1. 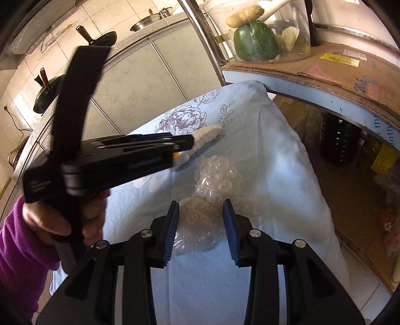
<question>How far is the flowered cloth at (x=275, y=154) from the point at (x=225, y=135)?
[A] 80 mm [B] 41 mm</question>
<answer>[A] 80 mm</answer>
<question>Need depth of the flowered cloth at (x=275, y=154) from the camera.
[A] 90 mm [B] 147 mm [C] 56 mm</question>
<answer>[B] 147 mm</answer>
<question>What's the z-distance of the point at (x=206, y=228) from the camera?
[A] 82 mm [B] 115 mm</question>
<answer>[B] 115 mm</answer>
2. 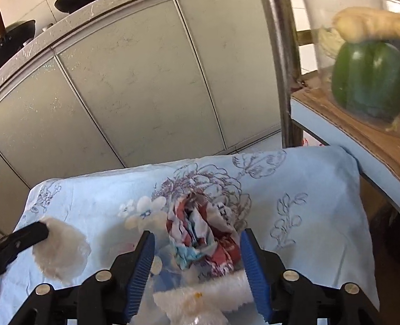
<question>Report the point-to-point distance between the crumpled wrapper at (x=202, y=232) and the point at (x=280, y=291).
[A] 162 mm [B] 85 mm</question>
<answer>[B] 85 mm</answer>
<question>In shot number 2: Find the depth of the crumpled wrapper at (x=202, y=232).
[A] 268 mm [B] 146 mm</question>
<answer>[B] 146 mm</answer>
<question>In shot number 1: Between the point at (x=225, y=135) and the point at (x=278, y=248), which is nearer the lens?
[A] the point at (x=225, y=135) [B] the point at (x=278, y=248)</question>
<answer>[B] the point at (x=278, y=248)</answer>
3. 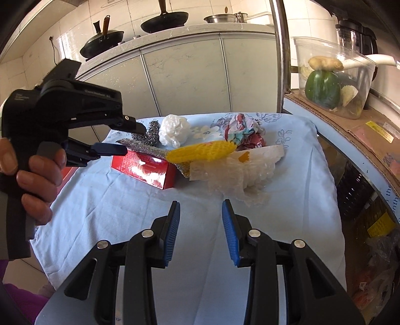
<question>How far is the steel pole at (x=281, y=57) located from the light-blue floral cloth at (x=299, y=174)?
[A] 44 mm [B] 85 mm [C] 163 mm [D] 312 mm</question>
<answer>[D] 312 mm</answer>
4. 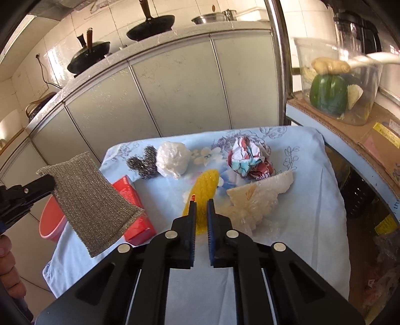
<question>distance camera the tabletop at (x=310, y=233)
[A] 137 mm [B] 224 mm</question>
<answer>[A] 137 mm</answer>
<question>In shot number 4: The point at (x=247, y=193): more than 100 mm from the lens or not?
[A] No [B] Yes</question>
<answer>[B] Yes</answer>
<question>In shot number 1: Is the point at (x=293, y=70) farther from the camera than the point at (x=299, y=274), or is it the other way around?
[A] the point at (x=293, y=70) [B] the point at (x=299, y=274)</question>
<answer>[A] the point at (x=293, y=70)</answer>
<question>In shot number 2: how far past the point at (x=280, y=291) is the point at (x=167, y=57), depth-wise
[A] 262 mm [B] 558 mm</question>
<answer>[B] 558 mm</answer>
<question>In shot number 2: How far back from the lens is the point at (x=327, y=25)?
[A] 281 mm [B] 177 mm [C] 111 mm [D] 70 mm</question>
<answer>[B] 177 mm</answer>
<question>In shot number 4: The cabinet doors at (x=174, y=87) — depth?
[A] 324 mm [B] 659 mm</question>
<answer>[B] 659 mm</answer>
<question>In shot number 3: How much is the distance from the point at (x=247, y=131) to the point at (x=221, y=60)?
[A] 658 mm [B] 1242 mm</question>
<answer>[A] 658 mm</answer>
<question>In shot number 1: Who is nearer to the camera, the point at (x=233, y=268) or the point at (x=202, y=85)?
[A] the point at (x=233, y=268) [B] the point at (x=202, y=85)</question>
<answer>[A] the point at (x=233, y=268)</answer>
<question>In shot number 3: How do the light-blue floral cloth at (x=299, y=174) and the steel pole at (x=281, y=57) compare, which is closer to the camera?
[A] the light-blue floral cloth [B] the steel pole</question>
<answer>[A] the light-blue floral cloth</answer>
